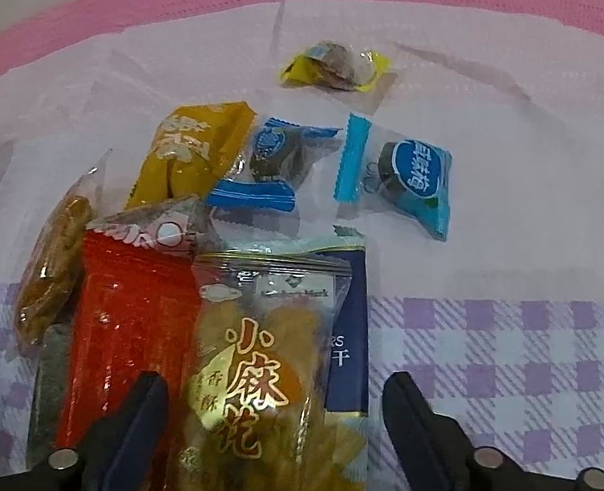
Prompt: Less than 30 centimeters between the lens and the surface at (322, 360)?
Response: yes

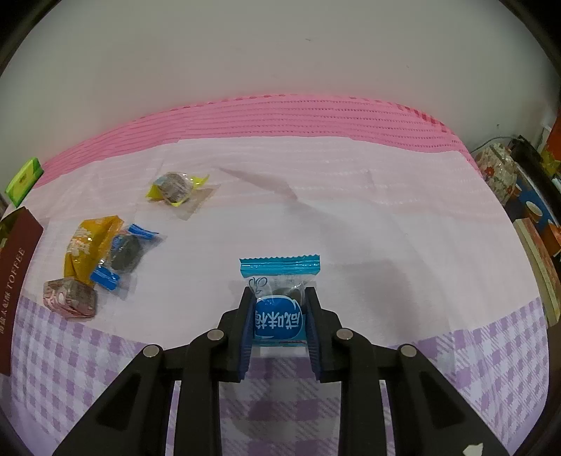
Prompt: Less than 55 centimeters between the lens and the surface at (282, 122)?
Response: yes

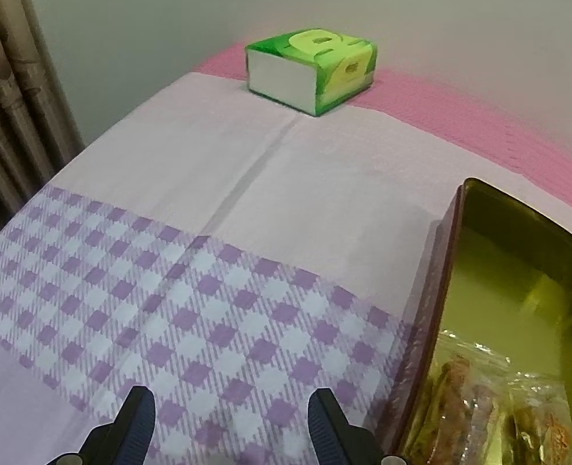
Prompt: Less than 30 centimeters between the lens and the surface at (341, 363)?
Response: yes

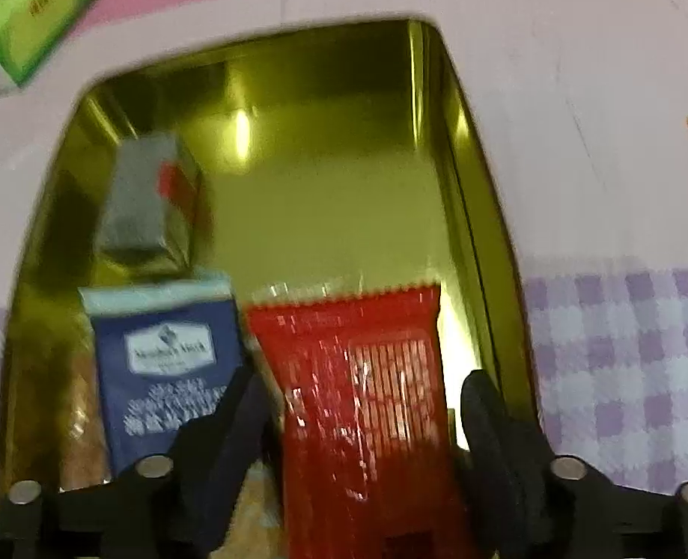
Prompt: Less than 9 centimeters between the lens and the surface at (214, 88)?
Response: no

